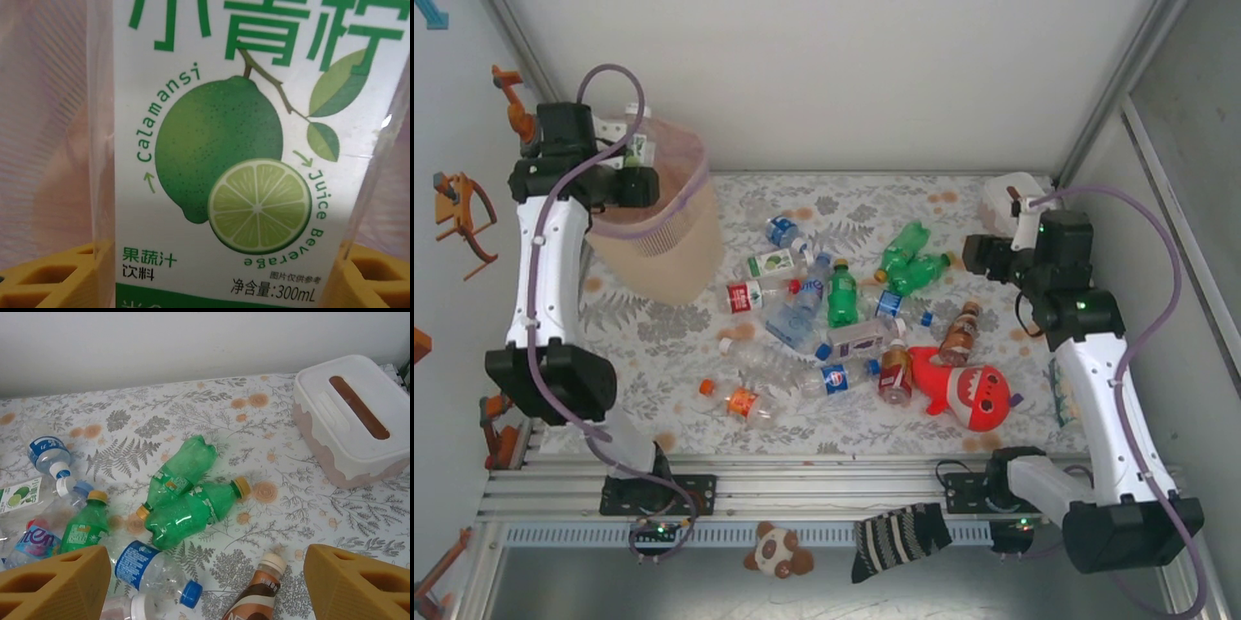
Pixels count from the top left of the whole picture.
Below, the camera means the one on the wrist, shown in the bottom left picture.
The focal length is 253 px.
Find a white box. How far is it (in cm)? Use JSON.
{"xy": [352, 414], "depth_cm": 35.1}
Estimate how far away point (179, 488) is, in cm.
38.6
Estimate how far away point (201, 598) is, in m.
0.34
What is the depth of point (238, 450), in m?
0.46
